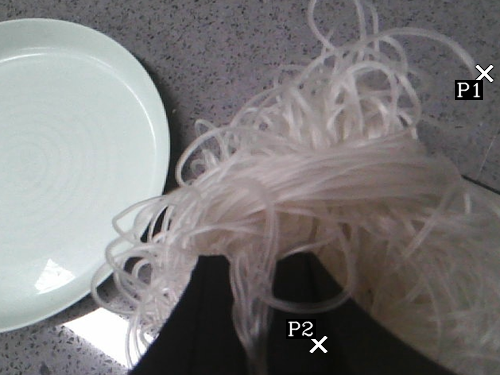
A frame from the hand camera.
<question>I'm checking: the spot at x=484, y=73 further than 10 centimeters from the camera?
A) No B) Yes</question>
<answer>B</answer>
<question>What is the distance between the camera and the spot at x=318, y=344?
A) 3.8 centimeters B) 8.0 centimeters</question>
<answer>B</answer>
